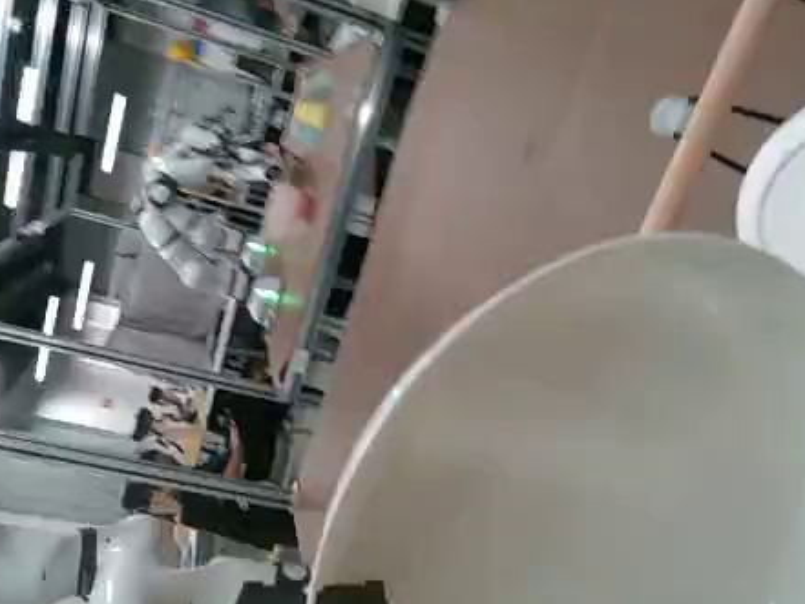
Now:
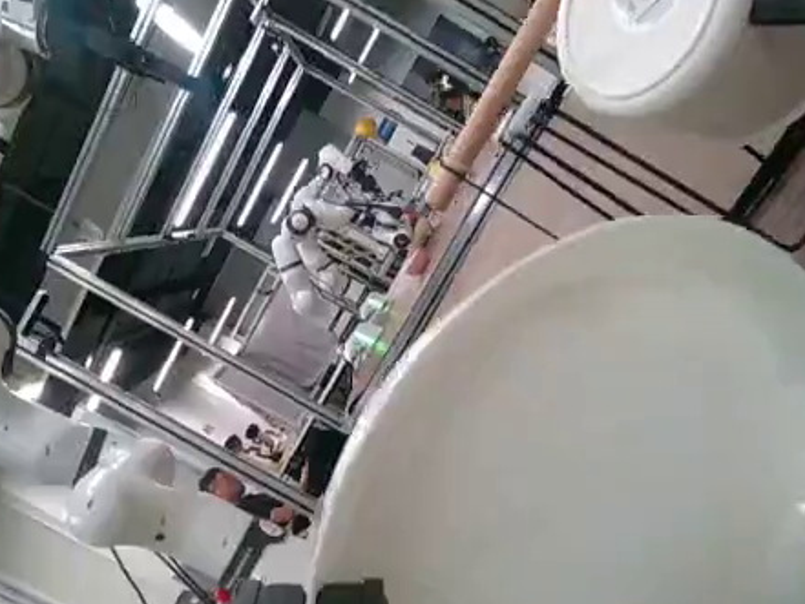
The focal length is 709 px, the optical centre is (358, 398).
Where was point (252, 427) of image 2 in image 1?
[154, 390]
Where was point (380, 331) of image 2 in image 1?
[280, 282]
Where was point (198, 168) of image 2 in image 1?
hidden
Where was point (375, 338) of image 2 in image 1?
[277, 291]
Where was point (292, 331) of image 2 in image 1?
[170, 286]
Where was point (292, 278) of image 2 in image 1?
[174, 254]
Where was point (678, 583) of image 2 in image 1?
out of view
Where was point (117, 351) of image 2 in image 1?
out of view
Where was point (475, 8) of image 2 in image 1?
out of view
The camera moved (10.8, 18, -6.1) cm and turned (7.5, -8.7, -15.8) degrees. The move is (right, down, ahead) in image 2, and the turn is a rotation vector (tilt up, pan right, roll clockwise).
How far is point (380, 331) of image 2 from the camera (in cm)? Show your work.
In image 1: (280, 282)
Lens distortion: small
Without the rotation = (280, 282) rotated by (-7.5, 8.7, 15.8) degrees = (408, 373)
Shift in y = 373 - 331 = 42 px
Pixels from centre = 373 - 398 = -25 px
Depth = (focal length * move down - pixels from centre * move ahead) / shift = (709 * 18 - (-25) * (-6.1)) / 42 = (12762 - 152.5) / 42 = 12609.5 / 42 = 300.2 cm
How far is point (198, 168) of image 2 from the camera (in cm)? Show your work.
In image 1: hidden, so can't triangulate
Estimated depth ≈ 468.3 cm
